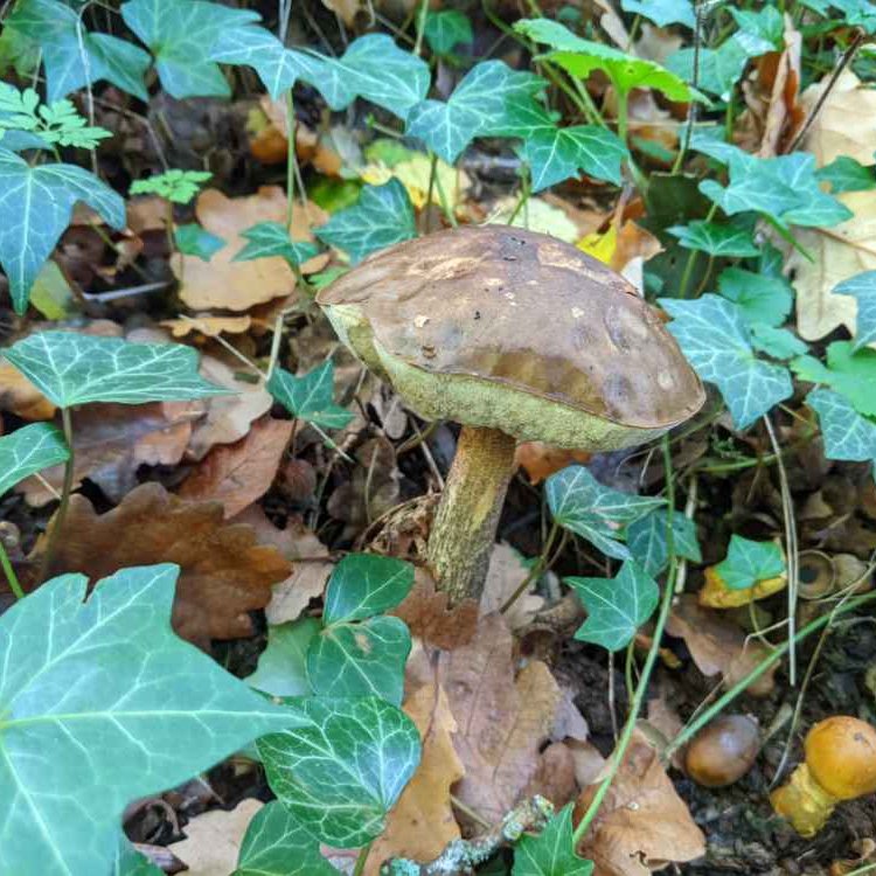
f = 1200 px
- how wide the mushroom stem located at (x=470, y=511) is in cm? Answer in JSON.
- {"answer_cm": 1.6}
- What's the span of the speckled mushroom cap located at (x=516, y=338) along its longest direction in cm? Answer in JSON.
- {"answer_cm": 9.1}
